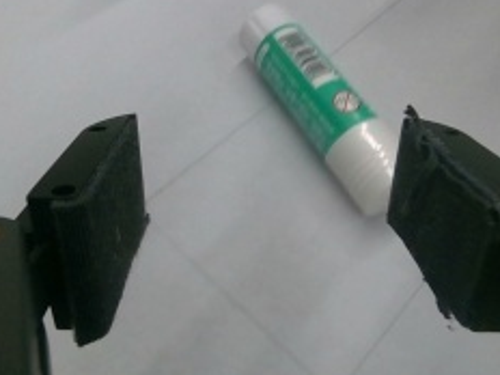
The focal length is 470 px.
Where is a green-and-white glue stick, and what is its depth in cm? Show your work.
Pixel: (352, 136)
Opposite edges: (301, 125), (351, 88)
Apparent size = √((351 - 301)² + (125 - 88)²) = 62 px
Physical size ≈ 2.3 cm
Distance = focal length · physical size / apparent size = 470 · 2.3 / 62 = 17.4 cm
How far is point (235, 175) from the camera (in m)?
0.182
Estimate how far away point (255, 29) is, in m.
0.195
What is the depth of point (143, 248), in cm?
16.5
